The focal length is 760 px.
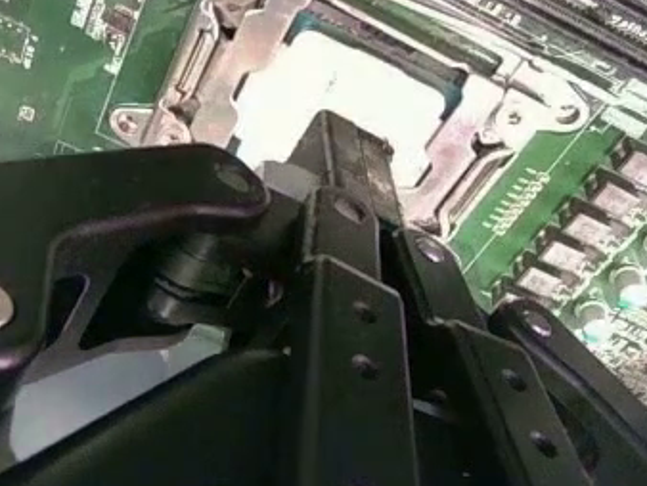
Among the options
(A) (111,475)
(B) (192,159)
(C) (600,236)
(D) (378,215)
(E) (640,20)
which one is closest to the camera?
(A) (111,475)

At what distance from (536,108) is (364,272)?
93 mm

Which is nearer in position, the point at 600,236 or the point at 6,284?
the point at 6,284

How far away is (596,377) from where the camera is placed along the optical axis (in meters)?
0.12

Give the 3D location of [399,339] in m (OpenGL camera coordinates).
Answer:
(0.009, -0.012, -0.093)

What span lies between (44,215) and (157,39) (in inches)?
4.23

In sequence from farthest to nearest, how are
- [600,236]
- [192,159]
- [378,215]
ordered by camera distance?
[600,236]
[378,215]
[192,159]

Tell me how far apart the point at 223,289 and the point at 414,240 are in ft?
0.12

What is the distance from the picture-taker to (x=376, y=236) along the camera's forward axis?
122mm

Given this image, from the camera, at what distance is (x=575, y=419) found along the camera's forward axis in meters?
0.11

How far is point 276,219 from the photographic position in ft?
0.39

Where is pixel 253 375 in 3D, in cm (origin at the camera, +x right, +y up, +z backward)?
(-0.8, -1.5, -8.6)

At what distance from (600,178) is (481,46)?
47 millimetres

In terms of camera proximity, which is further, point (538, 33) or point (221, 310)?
point (538, 33)

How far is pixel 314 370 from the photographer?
3.19 inches

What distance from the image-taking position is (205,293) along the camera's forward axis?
11.0 cm

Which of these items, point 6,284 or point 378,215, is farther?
point 378,215

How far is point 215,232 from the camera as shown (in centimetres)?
10.6

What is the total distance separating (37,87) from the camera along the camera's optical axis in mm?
193

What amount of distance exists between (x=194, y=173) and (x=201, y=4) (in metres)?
0.08

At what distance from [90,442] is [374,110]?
12.6cm

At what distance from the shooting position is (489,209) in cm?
20.3

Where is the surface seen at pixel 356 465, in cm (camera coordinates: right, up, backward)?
(0.3, -2.0, -7.1)
